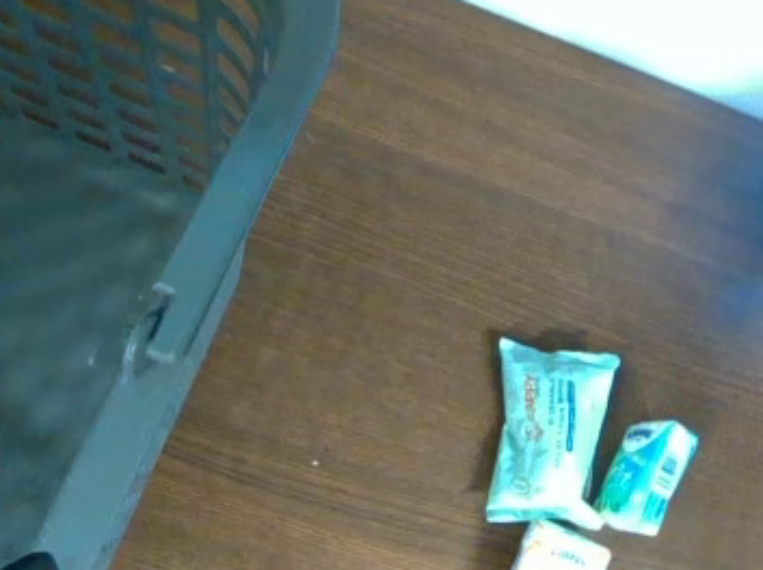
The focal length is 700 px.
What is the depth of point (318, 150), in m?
0.525
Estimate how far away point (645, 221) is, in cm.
56.1
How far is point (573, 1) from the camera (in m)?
0.546
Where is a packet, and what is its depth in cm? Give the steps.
Position in the image: (558, 383)
Endpoints: (546, 517), (559, 353)
Size in the image = √((559 - 546)² + (517 - 353)²) = 165 px
True size ≈ 11.4 cm
Distance from the camera = focal length × true size / size in the image = 700 × 11.4 / 165 = 48.4 cm
